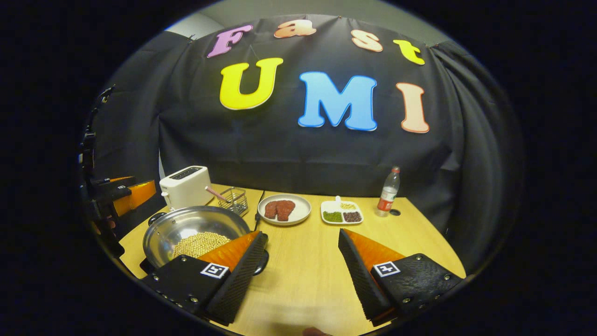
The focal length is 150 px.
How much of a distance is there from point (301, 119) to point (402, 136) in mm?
481

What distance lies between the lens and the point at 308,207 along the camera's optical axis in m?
0.56

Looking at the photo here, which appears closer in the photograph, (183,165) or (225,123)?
(225,123)

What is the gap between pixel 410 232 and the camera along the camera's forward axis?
38.3cm

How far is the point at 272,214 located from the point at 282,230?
0.257 feet

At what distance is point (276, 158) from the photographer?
2.236ft

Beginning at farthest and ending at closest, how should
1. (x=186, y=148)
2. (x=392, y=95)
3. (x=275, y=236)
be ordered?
1. (x=186, y=148)
2. (x=392, y=95)
3. (x=275, y=236)

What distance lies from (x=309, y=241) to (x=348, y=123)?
547 mm

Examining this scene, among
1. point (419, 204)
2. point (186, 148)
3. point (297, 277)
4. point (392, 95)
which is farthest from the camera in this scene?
point (186, 148)

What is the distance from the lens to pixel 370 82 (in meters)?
0.52

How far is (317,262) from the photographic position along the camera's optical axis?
321mm

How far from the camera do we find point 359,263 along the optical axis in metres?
0.08

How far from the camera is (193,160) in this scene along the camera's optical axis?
0.72 meters

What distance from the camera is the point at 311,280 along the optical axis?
26.4 centimetres

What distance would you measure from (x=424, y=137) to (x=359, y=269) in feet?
2.57

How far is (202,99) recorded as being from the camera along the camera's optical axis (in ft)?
1.95

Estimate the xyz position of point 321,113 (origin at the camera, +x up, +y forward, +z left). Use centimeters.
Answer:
(28.7, 59.9, -9.6)

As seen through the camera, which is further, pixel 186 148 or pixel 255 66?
pixel 186 148

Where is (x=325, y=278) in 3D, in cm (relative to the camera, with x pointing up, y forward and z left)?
(-28.9, 26.7, -6.3)

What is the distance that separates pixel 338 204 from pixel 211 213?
0.47 meters

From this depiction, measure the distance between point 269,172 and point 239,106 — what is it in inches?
15.40

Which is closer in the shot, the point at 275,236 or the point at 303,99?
the point at 275,236

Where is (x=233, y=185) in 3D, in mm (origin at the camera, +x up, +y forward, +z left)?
(-83, 754, 359)
